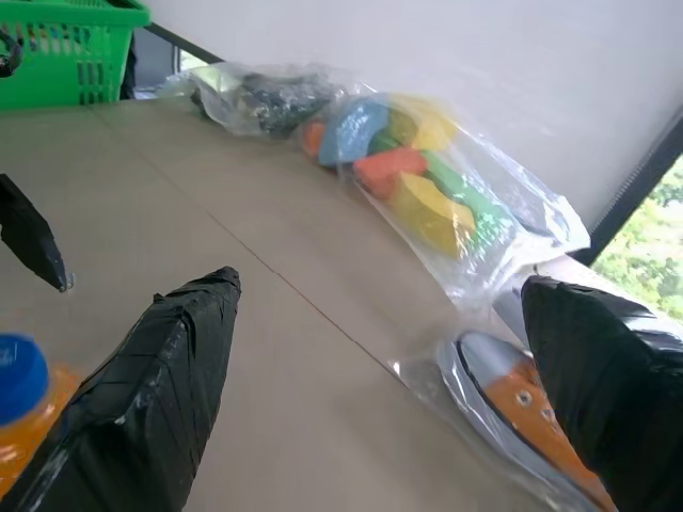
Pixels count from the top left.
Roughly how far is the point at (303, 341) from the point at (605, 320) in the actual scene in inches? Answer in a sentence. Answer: I get 12 inches.
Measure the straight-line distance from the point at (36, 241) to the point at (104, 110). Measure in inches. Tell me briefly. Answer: roughly 17 inches
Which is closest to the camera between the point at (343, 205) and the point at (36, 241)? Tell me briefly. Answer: Looks like the point at (36, 241).
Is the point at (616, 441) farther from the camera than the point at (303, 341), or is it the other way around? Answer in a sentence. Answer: It would be the point at (303, 341).
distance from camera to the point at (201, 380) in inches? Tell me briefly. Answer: Depth: 3 inches.
